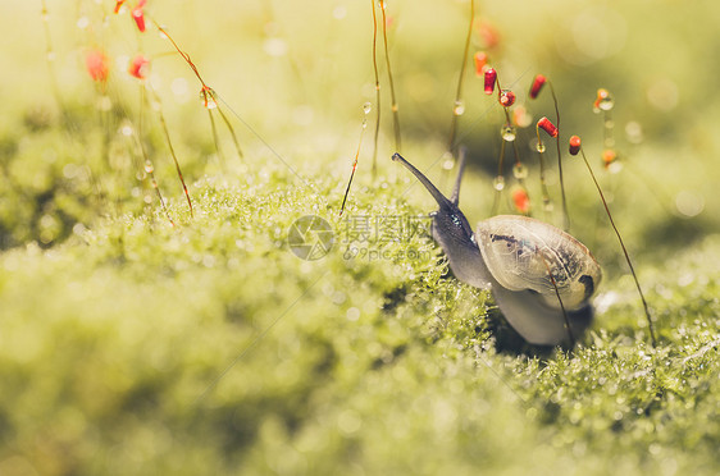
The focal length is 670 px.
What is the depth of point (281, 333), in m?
0.035
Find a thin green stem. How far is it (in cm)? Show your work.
Pixel: (624, 251)
Endpoints: (580, 149), (655, 346)
Span in the image = sqrt((655 - 580)**2 + (346 - 149)**2) = 211 px
Actual span ~ 1.4 cm
Depth = focal length * actual span / span in the image = 670 * 1.4 / 211 = 4.4 cm
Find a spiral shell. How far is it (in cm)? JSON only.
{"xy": [538, 260], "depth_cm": 4.3}
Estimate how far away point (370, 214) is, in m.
0.044
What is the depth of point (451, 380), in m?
0.037
